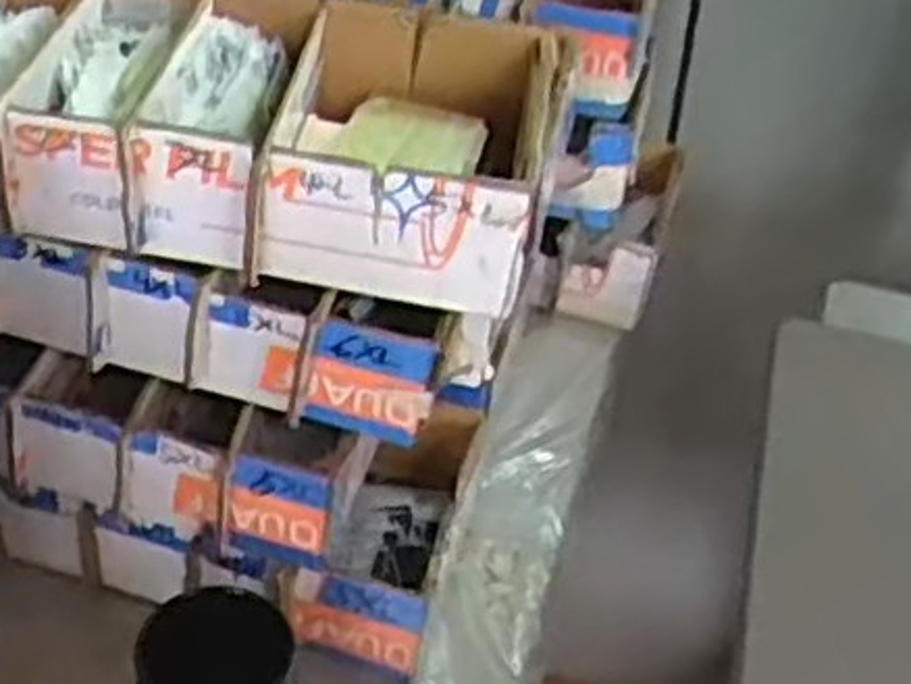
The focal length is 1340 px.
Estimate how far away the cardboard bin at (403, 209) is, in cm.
68.9
